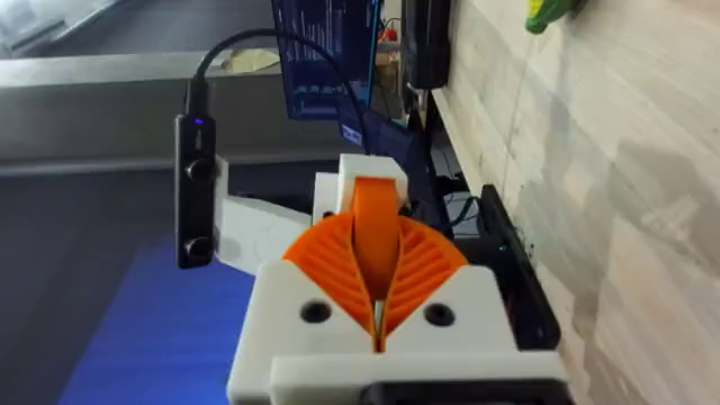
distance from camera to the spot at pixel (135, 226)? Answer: 8.5 feet.
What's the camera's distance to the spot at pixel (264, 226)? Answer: 1.0 feet.
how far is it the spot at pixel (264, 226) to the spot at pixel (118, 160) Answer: 10.0 feet.
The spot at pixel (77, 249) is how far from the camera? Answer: 8.0 feet.
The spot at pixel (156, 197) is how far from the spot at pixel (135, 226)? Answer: 0.9 feet.
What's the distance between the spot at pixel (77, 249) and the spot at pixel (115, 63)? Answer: 4.1 feet.
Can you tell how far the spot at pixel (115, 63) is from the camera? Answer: 9.0 feet.
